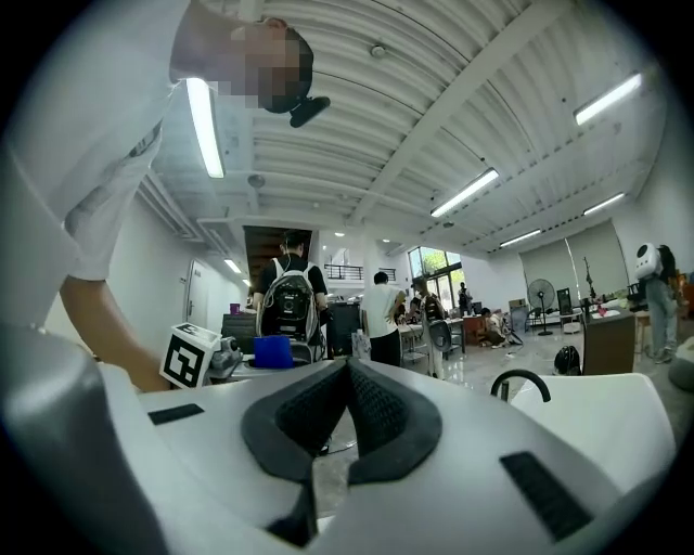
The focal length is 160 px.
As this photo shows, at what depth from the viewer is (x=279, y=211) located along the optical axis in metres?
2.480

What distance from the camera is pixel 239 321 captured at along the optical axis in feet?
6.899

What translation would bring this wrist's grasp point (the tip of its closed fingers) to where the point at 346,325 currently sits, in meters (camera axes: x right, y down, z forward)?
(-0.034, 0.777, 2.663)

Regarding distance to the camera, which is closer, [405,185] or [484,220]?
[405,185]

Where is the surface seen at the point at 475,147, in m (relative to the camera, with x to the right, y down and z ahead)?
(1.572, -1.615, 1.405)

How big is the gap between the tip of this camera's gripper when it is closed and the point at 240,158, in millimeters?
2425

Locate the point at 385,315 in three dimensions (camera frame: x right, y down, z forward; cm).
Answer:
(41.3, 43.0, 179.5)

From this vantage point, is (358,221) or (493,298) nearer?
(358,221)

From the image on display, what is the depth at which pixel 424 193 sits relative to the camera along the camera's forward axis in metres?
2.371

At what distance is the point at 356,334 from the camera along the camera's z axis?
2390 mm

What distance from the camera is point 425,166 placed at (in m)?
1.830

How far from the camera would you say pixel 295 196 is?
235.3 cm

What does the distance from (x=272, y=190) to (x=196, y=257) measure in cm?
260.5

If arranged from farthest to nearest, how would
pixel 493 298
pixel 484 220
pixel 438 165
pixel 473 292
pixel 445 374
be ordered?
pixel 473 292 > pixel 493 298 > pixel 484 220 > pixel 445 374 > pixel 438 165

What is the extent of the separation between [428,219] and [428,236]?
0.700 meters

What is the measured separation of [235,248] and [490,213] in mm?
5879

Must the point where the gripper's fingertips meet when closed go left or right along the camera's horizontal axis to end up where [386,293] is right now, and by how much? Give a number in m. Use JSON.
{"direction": "right", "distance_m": 0.438}

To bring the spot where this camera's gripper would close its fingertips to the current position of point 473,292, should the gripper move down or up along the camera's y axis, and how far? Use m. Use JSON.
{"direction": "down", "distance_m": 0.474}

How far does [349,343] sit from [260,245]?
2557 millimetres

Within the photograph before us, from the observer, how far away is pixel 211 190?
1651 mm

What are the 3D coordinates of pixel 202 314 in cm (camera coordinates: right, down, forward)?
(-356.1, 90.2, 315.3)

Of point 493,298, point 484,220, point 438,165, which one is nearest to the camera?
point 438,165

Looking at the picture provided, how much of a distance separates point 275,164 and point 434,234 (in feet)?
11.551

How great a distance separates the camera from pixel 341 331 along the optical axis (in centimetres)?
271.8

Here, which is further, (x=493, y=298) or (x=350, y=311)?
(x=493, y=298)

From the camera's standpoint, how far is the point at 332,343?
2628mm

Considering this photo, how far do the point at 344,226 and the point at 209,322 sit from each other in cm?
424.8
